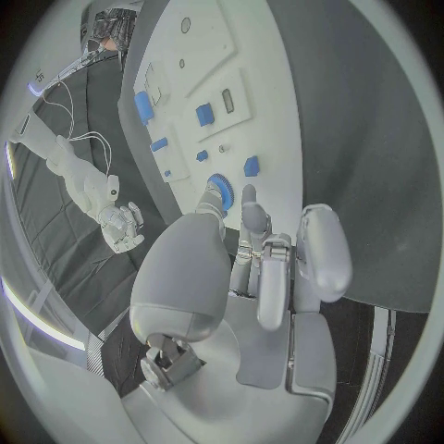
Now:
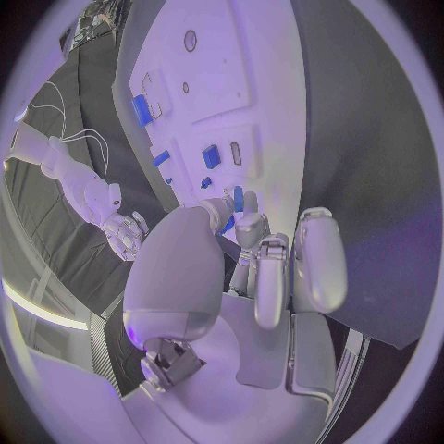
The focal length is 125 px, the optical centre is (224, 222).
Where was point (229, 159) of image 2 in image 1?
[222, 110]
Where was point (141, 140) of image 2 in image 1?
[142, 144]
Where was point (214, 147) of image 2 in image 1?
[207, 105]
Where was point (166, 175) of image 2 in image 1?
[163, 168]
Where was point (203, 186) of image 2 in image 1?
[198, 157]
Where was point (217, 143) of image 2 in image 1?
[210, 100]
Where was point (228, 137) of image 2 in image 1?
[220, 88]
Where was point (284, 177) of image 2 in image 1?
[277, 106]
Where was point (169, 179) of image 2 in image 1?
[167, 172]
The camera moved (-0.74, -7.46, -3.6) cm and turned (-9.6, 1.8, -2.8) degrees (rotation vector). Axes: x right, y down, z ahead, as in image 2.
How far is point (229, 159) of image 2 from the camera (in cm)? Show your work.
In image 1: (222, 110)
Lens distortion: too large to triangulate
Estimated depth ~ 15.7 cm
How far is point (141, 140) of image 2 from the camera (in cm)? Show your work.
In image 1: (142, 144)
Lens distortion: too large to triangulate
Estimated depth ~ 36.8 cm
